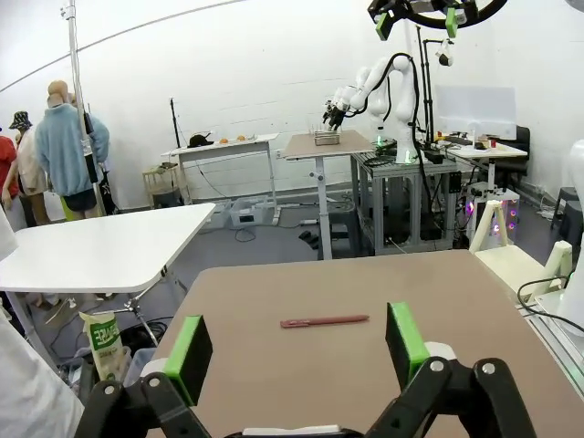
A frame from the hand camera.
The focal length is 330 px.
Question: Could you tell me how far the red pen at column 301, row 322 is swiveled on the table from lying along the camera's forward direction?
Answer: 86°

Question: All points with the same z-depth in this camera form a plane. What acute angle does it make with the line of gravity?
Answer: 21°

